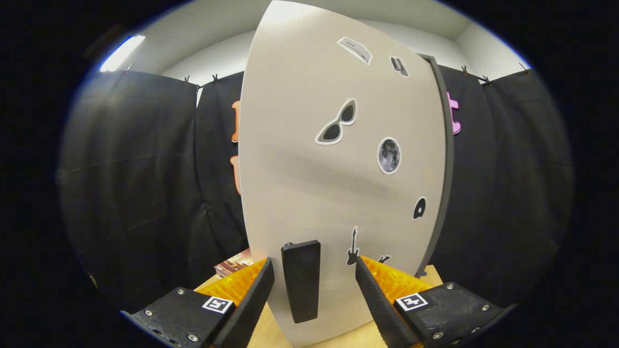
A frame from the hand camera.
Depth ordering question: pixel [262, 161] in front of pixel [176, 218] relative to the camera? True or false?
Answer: True
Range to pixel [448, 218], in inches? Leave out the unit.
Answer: 27.9
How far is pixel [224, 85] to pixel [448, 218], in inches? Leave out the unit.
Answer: 62.1
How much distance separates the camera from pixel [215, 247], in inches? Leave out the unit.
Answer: 36.7
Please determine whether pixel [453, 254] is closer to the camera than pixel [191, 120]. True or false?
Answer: True
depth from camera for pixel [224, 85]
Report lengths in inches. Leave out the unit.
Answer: 35.6
